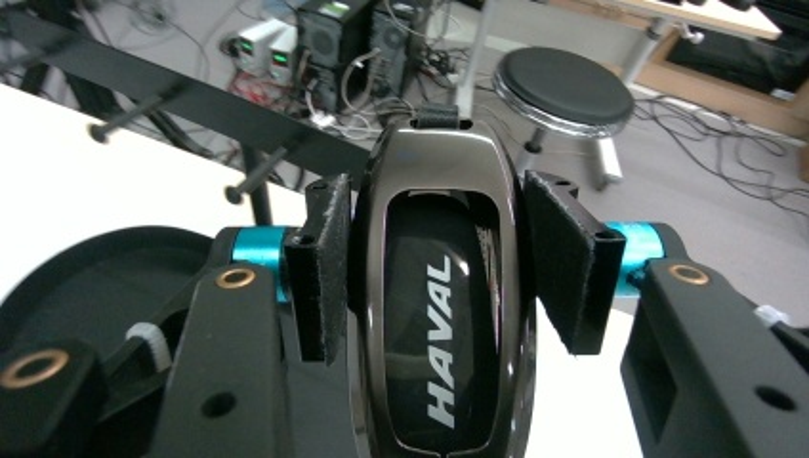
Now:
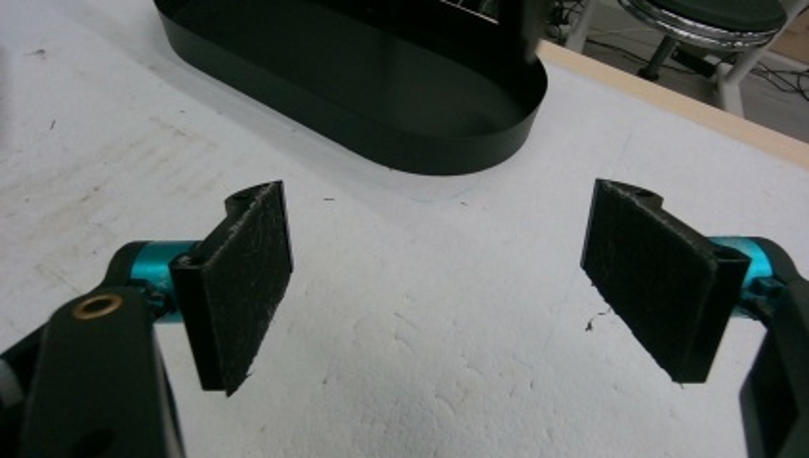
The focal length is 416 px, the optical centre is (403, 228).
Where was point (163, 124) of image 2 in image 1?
out of view
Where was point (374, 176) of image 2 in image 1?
out of view
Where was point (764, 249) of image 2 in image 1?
on the gripper
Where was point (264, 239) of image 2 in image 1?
on the gripper
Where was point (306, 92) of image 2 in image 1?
out of view
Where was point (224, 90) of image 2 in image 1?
out of view
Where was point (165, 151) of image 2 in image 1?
out of view
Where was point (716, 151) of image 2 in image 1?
[594, 395]
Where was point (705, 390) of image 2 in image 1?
out of view
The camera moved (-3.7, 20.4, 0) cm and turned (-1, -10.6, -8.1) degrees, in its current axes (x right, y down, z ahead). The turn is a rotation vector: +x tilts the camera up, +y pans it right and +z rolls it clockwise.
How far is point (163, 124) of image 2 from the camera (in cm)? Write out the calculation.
Same point in image 1: out of view, so can't triangulate
Depth by eye ≈ 24.8 cm
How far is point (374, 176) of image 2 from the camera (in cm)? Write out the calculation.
Same point in image 1: out of view, so can't triangulate
Depth by eye ≈ 24.0 cm
